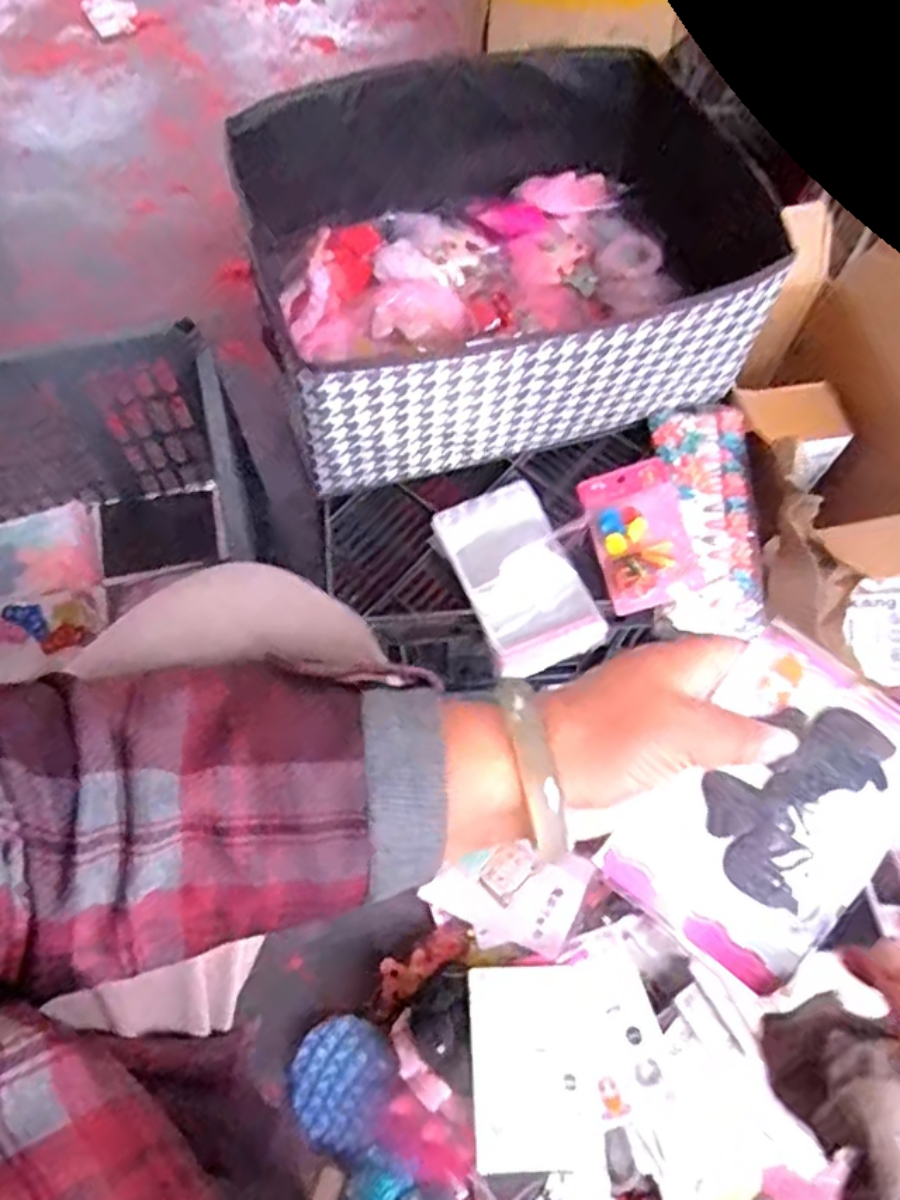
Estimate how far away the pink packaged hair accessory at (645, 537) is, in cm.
69.3
